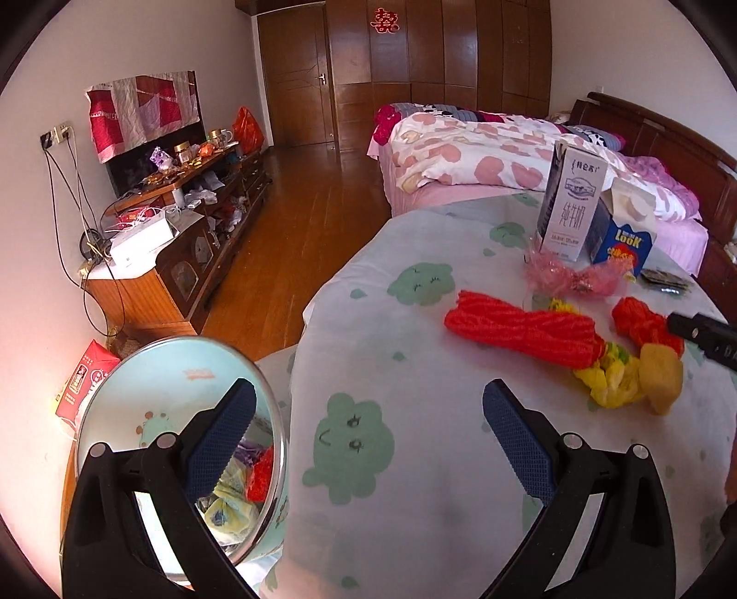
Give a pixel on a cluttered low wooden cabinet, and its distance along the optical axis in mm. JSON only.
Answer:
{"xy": [184, 221], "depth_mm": 887}

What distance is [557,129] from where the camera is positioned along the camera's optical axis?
1.349 metres

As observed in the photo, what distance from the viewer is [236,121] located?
148.1cm

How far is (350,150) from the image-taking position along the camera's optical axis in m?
2.973

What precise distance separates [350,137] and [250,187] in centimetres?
184.9

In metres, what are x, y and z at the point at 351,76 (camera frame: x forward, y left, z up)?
(2.401, 0.190, 2.492)

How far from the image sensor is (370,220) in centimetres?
164.4

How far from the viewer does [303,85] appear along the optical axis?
281.6 cm

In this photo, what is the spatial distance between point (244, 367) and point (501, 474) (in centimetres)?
19.7

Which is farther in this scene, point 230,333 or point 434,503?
point 230,333

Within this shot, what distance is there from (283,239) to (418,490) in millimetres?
1546

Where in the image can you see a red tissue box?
(88, 378)

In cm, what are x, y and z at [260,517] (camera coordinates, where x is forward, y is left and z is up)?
(12.3, 6.3, -12.6)

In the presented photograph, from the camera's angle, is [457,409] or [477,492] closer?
[477,492]

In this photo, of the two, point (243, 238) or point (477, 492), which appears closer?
point (477, 492)

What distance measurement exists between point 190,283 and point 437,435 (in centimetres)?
114.6

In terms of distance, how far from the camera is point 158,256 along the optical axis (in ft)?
2.480

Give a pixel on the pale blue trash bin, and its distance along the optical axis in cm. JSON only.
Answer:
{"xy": [184, 396], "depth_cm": 26.2}

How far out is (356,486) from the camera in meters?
0.128

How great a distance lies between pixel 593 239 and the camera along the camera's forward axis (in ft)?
0.878
